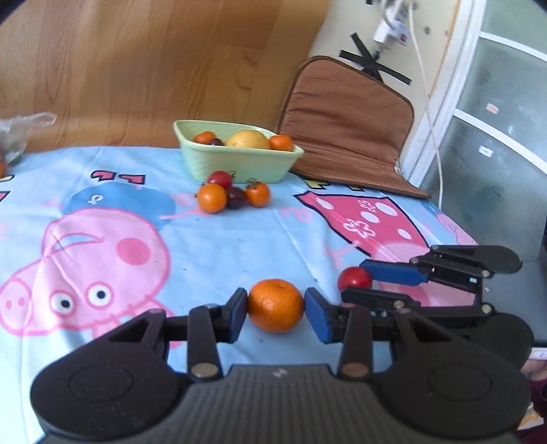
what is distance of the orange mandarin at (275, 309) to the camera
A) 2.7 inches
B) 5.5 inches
B
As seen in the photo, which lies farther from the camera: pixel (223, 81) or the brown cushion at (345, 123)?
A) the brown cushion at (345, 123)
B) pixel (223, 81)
A
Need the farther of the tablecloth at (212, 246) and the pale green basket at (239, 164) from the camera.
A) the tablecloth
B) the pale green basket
B
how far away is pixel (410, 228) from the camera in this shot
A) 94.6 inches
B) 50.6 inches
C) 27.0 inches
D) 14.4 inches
D
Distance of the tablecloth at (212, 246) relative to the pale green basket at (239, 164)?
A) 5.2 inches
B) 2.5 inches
A
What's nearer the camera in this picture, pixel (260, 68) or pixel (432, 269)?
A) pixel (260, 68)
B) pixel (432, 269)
B
